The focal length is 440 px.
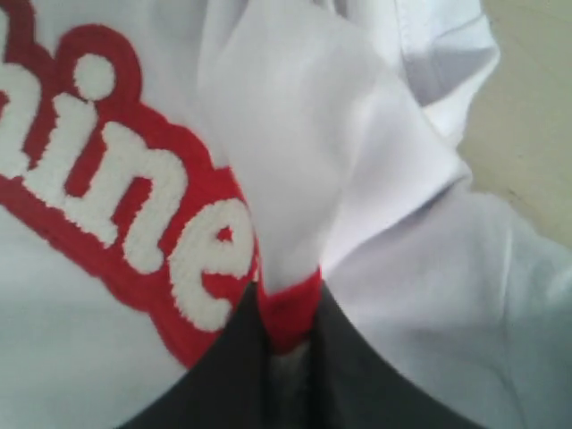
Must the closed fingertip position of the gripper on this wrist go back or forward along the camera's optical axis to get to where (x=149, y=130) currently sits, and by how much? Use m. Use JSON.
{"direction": "forward", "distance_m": 0.029}

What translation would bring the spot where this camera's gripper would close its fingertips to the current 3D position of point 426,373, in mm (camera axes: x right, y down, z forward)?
(41, 19, 12)

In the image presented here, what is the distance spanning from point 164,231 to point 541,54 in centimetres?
13.1

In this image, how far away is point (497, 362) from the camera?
0.13 metres

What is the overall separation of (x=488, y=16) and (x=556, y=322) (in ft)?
0.32

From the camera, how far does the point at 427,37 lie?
5.25 inches

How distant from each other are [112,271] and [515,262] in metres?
0.13

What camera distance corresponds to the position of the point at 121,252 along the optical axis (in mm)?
147

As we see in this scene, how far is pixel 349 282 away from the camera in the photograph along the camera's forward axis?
12.7cm

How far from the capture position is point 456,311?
13.2 cm

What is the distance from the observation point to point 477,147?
0.461ft

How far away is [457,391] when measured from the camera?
0.13 m

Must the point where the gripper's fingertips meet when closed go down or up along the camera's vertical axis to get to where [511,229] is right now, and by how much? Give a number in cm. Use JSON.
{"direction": "up", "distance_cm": 2.4}

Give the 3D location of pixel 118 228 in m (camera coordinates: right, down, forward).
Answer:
(-0.055, 0.011, 0.148)

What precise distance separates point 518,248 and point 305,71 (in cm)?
8.4

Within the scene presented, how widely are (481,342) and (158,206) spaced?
110 mm

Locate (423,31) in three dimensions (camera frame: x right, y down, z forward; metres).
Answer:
(0.042, -0.049, 0.133)

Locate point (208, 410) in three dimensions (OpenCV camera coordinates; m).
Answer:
(-0.011, 0.031, 0.063)

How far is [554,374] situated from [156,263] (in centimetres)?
12.7

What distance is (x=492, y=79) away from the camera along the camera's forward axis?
0.461ft

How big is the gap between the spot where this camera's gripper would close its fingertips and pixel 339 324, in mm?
31

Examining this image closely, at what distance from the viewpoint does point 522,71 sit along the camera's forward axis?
0.454 ft
